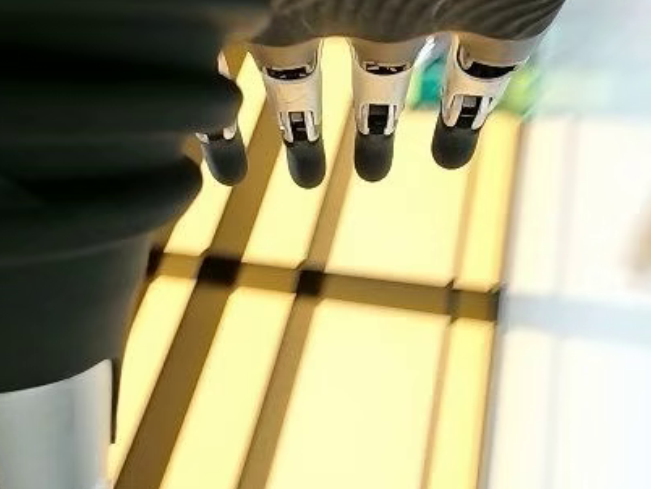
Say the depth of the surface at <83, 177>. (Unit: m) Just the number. 0.065
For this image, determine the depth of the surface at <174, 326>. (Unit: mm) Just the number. 708
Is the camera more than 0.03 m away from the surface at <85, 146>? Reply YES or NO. YES
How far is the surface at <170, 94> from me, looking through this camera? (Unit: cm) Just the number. 6.8
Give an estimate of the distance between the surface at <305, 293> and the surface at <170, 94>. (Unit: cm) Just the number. 65.7
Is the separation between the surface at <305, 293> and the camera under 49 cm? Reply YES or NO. NO
